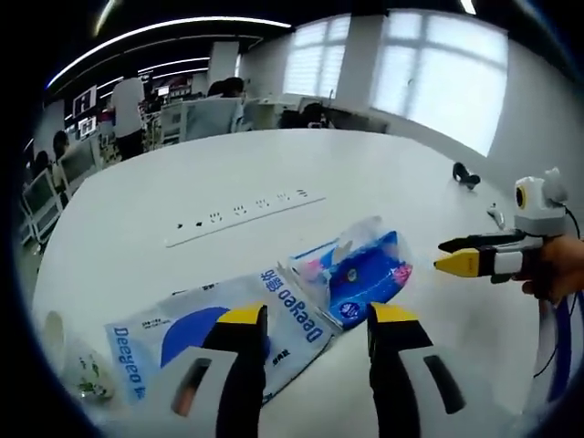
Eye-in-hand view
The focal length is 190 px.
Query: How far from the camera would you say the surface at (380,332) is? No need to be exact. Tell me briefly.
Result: 8 cm.
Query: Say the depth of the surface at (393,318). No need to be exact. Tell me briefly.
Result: Roughly 9 cm.
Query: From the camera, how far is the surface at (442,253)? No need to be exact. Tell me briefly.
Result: Estimated at 29 cm.
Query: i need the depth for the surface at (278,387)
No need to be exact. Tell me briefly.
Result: Around 11 cm.
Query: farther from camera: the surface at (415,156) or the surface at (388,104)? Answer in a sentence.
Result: That would be the surface at (388,104).
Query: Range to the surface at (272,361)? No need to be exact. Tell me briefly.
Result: 13 cm from the camera.
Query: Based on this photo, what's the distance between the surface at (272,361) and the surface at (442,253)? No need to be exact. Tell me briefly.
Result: approx 32 cm
